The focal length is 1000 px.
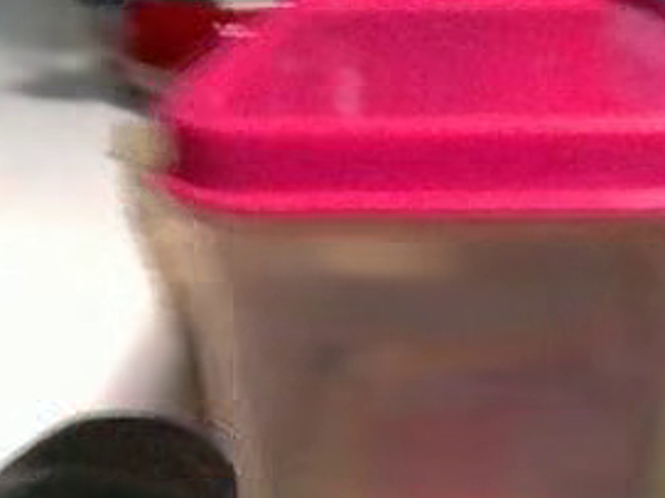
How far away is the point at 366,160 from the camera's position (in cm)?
9.2

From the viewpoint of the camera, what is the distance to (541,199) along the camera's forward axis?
90 mm

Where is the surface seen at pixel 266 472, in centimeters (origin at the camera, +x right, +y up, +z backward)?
(-0.7, -2.5, -11.2)

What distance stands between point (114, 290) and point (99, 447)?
148mm

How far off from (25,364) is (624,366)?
0.457ft

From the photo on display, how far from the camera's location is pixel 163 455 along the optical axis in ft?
0.317

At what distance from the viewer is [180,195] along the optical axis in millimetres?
97

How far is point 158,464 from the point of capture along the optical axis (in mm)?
95

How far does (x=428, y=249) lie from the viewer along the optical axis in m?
0.096

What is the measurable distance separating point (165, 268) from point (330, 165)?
160 millimetres

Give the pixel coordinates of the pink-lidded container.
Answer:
(465, 315)

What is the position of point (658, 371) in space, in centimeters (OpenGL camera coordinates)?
(3.3, -1.3, -10.0)

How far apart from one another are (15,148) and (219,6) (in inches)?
3.34

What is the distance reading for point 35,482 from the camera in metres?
0.080

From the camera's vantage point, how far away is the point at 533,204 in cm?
9.0

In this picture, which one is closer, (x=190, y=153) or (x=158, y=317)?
(x=190, y=153)

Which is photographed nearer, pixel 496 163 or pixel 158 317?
pixel 496 163
